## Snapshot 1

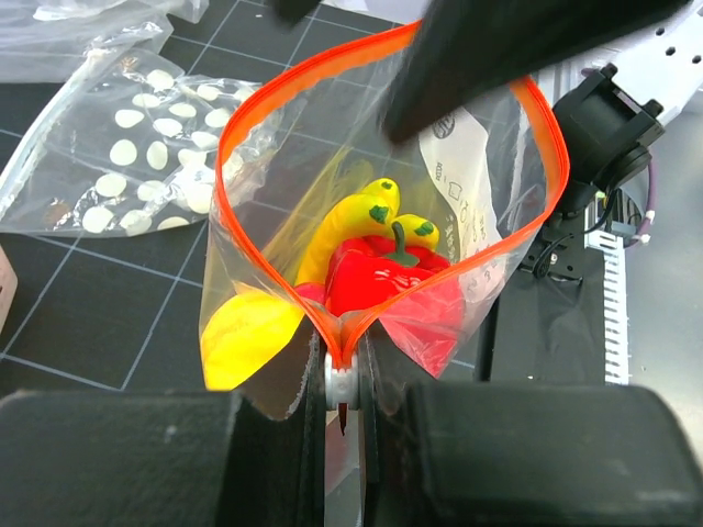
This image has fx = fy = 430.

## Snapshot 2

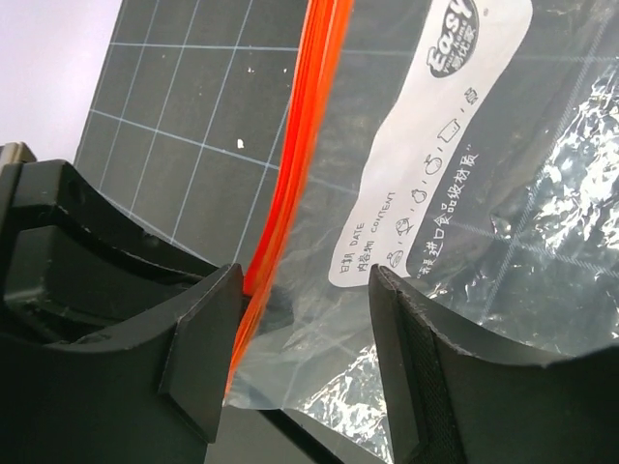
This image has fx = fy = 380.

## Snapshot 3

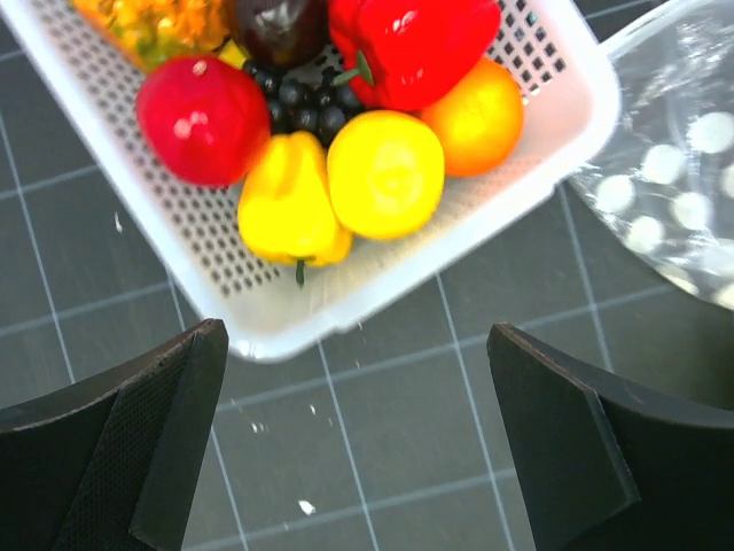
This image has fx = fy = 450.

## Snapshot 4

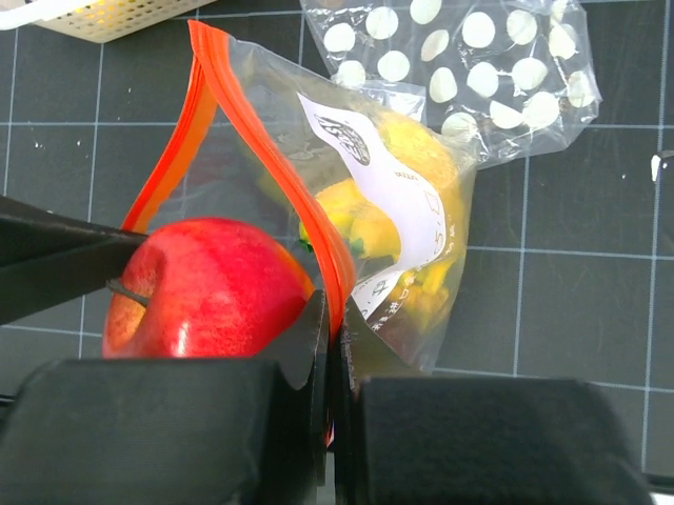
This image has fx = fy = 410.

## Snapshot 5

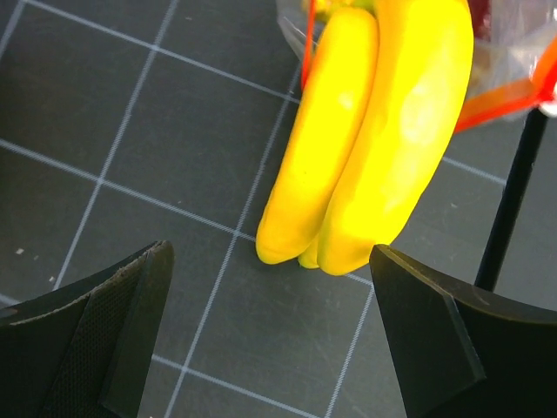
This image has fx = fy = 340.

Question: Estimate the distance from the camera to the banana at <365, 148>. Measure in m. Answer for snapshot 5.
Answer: 0.145

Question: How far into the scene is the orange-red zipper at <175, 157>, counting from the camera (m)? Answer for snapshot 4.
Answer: 0.142

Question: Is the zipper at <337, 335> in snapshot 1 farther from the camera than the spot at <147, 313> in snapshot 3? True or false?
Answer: false

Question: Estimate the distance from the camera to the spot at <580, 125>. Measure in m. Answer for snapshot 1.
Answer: 0.360

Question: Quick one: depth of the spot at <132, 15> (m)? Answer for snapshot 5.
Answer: 0.260

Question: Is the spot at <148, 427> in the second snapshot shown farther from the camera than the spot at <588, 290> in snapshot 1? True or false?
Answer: false

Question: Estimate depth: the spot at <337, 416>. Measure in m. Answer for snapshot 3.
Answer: 0.358

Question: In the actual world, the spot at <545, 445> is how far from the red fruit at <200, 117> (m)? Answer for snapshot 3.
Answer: 0.227

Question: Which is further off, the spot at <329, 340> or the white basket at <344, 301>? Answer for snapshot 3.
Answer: spot at <329, 340>

